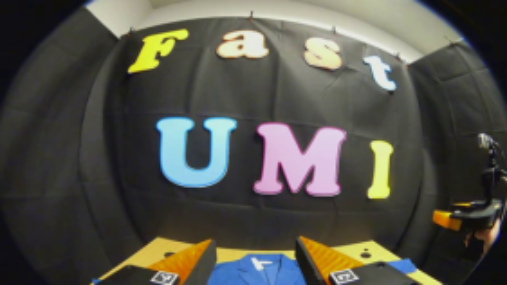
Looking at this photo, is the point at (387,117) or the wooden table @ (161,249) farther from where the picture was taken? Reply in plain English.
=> Between the wooden table @ (161,249) and the point at (387,117), the one that lies farther from the camera is the point at (387,117).
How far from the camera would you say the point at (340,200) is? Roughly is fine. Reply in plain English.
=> The distance from the camera to the point at (340,200) comes out to 65 centimeters.
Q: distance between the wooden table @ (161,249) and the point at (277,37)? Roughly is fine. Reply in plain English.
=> Measured in 3D, the distance from the wooden table @ (161,249) to the point at (277,37) is 129 centimeters.
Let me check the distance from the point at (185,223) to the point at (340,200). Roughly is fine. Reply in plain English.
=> Taking depth into account, the point at (185,223) and the point at (340,200) are 70 centimeters apart.
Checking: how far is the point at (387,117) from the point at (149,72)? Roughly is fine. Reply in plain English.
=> The real-world distance between the point at (387,117) and the point at (149,72) is approximately 122 centimeters.
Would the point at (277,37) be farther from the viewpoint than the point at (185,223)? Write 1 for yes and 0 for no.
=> 1
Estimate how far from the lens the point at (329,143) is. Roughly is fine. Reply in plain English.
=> The point at (329,143) has a depth from the camera of 68 centimeters.
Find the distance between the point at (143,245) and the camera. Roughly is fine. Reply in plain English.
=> The distance from the camera to the point at (143,245) comes out to 68 centimeters.
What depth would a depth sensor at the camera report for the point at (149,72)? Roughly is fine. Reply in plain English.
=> The point at (149,72) has a depth from the camera of 71 centimeters.
